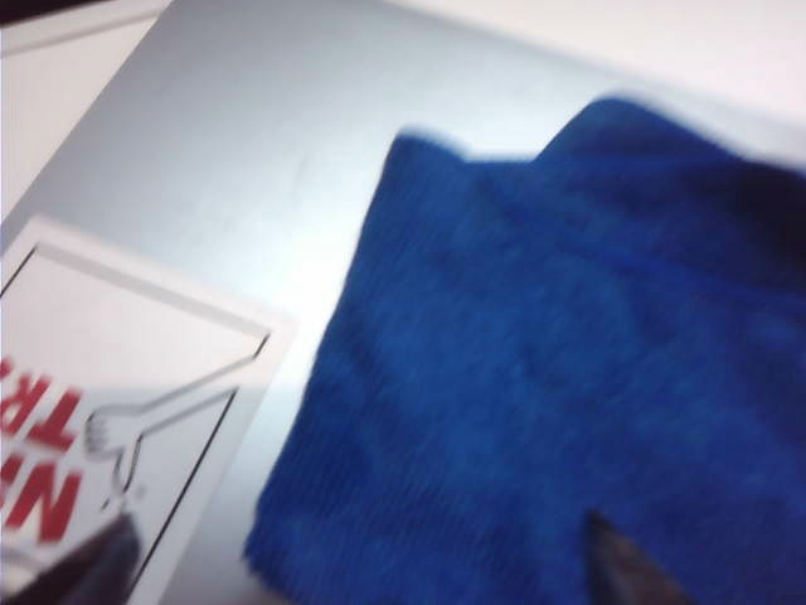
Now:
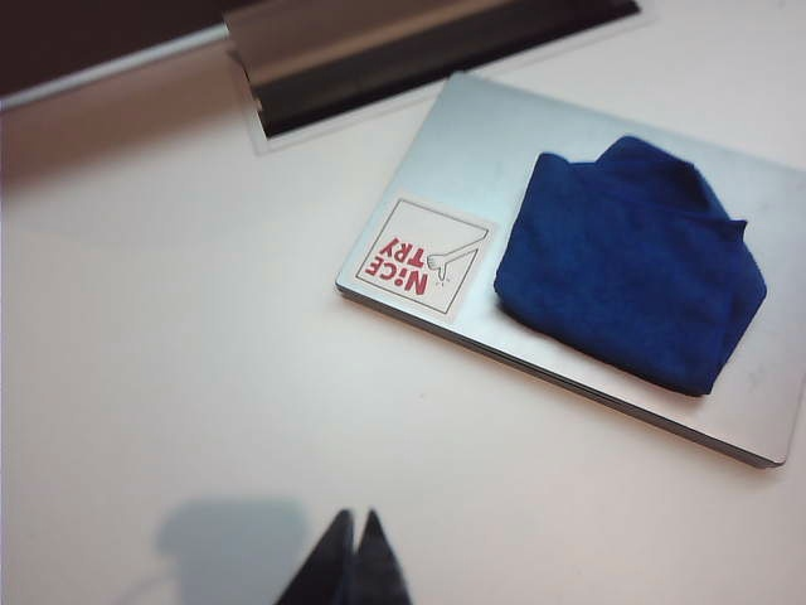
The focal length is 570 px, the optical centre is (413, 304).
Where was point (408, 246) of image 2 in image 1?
[39, 384]
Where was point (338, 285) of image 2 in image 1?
out of view
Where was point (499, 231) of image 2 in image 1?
[297, 339]
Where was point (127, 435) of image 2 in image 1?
out of view
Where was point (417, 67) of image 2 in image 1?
out of view
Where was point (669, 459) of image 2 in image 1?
out of view
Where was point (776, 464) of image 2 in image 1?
out of view
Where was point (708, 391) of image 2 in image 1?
out of view
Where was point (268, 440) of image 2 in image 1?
out of view
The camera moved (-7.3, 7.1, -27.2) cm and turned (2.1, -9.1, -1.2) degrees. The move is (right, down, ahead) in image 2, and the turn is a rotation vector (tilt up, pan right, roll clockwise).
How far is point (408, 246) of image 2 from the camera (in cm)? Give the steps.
Match in image 1: (39, 384)
Lens distortion: small
Without the rotation = (39, 384) rotated by (-2.1, 9.1, 1.2) degrees = (154, 391)
Shift in x = 154 - 408 = -254 px
Pixels from centre = 154 - 413 = -259 px
Depth = (focal length × move right - pixels from centre × move ahead) / shift = (570 × (-7.3) - (-259) × (-27.2)) / (-254) = (-4161 - 7044.8) / (-254) = -11205.8 / (-254) = 44.1 cm
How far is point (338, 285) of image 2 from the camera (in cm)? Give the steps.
Match in image 1: out of view, so can't triangulate
Depth by eye ≈ 43.8 cm
